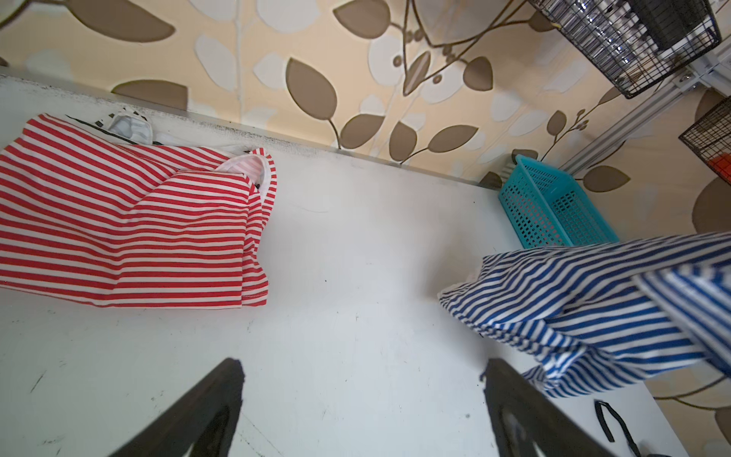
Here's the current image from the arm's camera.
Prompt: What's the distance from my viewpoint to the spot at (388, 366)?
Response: 33.4cm

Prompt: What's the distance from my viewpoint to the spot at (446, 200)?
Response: 59.6cm

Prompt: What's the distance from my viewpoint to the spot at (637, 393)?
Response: 52.0cm

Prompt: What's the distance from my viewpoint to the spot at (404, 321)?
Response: 37.9cm

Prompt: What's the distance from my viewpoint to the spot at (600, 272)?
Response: 25.2cm

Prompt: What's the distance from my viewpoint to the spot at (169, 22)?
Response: 33.9cm

